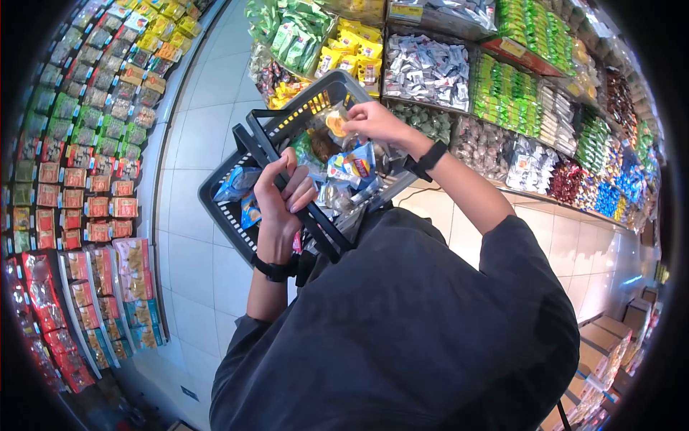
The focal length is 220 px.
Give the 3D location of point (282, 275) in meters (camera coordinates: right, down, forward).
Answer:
(-0.096, 0.105, 0.372)

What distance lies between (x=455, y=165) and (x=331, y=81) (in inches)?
13.54

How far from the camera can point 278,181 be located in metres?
0.341

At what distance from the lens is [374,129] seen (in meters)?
0.362

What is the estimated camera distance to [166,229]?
1.587 m

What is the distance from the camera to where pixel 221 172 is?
19.78 inches

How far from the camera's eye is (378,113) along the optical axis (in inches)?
14.50

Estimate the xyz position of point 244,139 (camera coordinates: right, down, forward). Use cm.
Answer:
(-16.0, -13.1, 33.8)

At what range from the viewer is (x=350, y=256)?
0.369m

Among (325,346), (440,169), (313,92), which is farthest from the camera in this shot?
(313,92)

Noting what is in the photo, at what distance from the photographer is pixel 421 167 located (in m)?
0.389

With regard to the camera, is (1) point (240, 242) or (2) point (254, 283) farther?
(1) point (240, 242)

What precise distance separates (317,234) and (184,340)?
7.664ft

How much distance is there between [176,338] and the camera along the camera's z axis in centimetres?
156.1

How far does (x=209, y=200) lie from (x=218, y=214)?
45mm

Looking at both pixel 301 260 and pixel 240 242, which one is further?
pixel 240 242

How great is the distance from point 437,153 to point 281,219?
279mm

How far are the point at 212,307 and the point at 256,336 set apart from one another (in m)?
1.726

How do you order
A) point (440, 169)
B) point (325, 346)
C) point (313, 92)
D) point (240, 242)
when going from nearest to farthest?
point (325, 346)
point (440, 169)
point (313, 92)
point (240, 242)

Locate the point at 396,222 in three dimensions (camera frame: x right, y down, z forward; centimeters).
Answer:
(11.9, 1.3, 43.3)

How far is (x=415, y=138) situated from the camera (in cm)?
34.2

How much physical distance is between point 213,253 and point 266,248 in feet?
5.032
